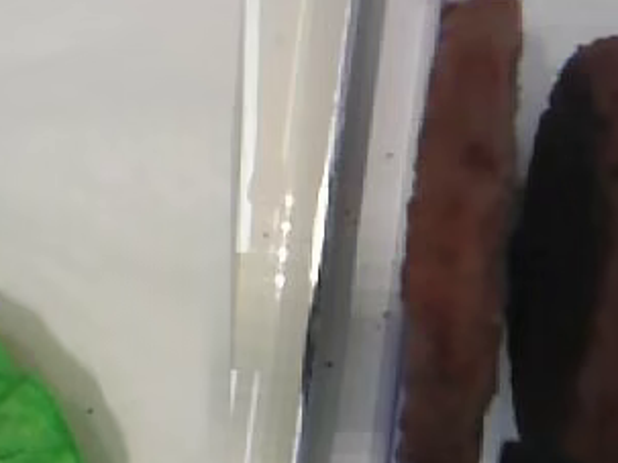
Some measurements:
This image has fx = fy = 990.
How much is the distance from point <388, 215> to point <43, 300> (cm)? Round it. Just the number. 9
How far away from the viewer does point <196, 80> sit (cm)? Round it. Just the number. 25
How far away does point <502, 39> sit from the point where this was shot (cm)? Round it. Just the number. 17
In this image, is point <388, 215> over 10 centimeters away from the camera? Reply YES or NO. YES
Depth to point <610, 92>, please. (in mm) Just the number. 175
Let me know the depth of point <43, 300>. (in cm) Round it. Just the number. 26
